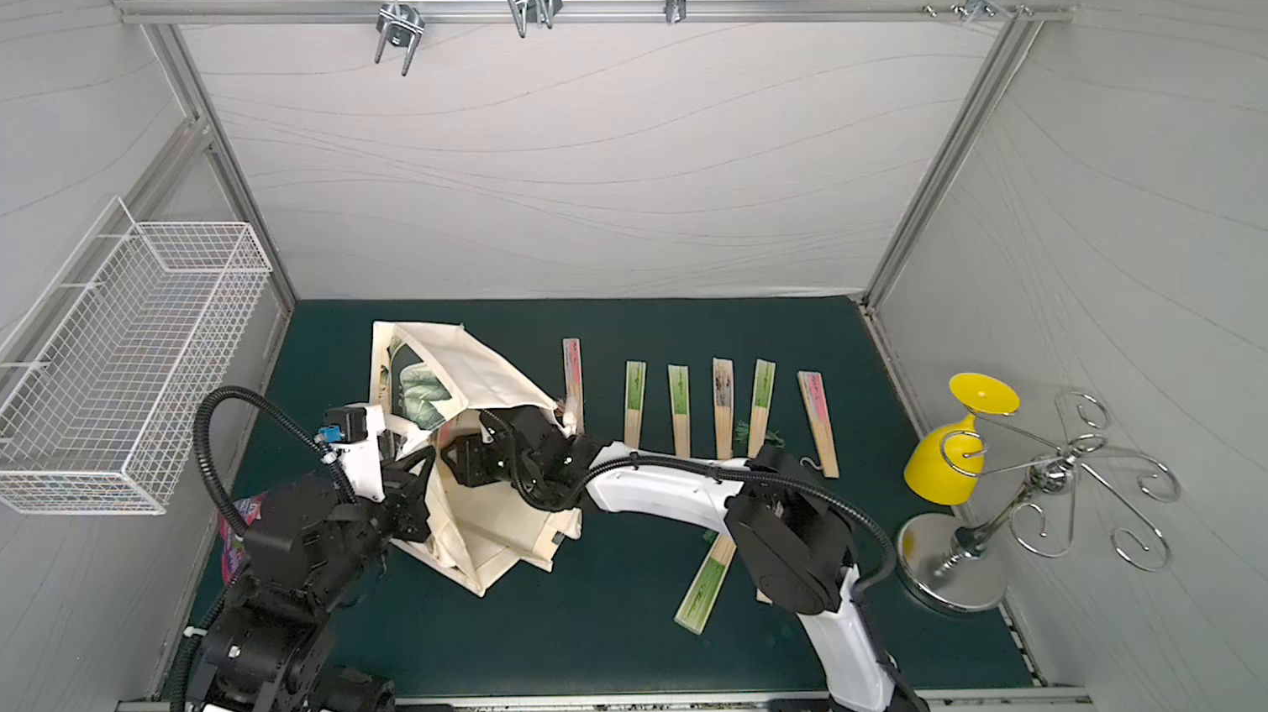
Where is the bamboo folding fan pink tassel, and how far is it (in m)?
(721, 370), 1.124 m
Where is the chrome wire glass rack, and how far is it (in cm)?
(970, 573), 88.0 cm
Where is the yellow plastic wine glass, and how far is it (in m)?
(944, 462), 0.687 m
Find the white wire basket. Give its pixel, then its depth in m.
(177, 303), 0.793 m
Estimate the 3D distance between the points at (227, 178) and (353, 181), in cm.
20.0
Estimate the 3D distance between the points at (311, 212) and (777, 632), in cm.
101.6
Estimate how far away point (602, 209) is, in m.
1.099
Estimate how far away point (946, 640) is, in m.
0.841
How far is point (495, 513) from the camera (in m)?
0.835
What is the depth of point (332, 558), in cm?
49.9
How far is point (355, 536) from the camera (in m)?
0.557
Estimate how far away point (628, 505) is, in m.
0.631
